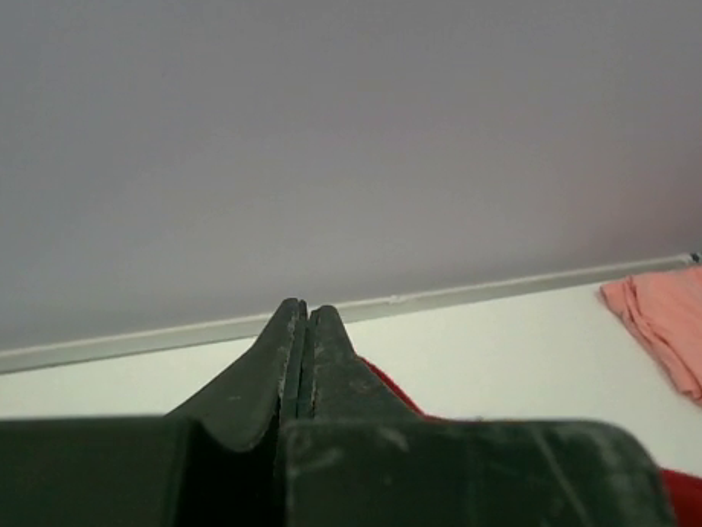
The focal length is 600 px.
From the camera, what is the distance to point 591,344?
2.739 ft

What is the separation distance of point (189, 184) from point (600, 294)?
632 mm

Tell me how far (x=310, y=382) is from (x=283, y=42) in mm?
517

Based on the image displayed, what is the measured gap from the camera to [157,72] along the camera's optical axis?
0.541 m

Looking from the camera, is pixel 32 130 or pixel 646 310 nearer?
pixel 32 130

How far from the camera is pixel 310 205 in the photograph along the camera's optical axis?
706 millimetres

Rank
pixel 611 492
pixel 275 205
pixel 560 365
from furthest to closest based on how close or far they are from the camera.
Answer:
pixel 560 365, pixel 275 205, pixel 611 492

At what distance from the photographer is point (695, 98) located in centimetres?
75.4

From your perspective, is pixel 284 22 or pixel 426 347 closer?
pixel 284 22

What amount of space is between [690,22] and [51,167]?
2.321 feet

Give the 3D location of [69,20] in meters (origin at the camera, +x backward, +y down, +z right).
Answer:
(-0.488, -0.204, -0.237)

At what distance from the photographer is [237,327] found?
0.799 m

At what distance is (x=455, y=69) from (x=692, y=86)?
331 millimetres

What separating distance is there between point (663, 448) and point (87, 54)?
75.9 cm

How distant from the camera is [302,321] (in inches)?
5.07

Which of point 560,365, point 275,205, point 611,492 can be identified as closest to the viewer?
point 611,492

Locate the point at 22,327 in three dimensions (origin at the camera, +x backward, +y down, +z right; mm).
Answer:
(-716, 78, -401)

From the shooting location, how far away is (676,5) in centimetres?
64.5

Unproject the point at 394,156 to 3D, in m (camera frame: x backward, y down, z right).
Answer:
(-0.689, -0.124, 0.050)

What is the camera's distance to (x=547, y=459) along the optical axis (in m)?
0.033

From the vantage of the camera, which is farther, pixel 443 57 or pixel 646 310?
pixel 646 310

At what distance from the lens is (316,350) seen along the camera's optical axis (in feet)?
0.355

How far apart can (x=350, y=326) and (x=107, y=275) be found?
1.047ft
